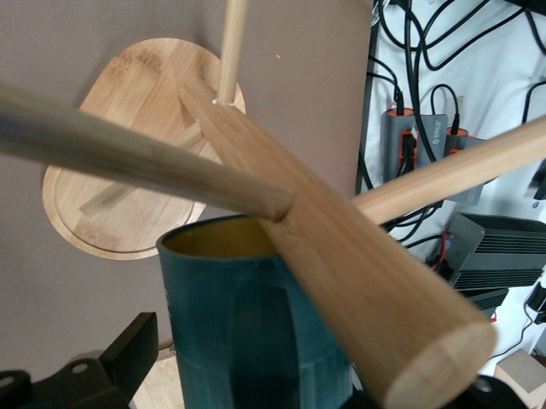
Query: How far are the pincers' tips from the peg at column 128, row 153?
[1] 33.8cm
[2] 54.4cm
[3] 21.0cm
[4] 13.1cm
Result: [4]
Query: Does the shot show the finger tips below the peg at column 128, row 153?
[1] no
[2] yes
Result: [2]
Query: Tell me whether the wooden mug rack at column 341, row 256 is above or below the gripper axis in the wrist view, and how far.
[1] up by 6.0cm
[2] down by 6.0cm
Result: [1]
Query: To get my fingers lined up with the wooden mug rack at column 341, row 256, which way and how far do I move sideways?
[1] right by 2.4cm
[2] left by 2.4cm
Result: [1]
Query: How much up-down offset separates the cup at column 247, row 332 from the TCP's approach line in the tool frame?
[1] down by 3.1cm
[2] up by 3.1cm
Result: [2]
